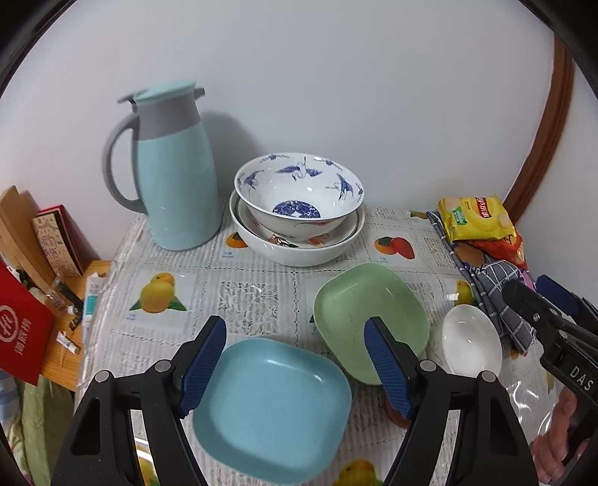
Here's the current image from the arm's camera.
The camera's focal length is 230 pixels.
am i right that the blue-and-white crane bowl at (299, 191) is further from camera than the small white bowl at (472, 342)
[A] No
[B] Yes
[B]
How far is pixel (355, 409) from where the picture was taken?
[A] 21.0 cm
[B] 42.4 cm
[A]
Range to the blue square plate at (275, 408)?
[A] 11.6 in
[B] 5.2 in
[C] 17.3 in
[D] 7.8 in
[D]
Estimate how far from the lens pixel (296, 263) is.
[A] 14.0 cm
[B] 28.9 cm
[B]
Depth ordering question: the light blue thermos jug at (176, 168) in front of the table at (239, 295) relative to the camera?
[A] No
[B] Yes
[B]
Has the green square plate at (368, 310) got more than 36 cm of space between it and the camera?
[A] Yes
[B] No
[B]
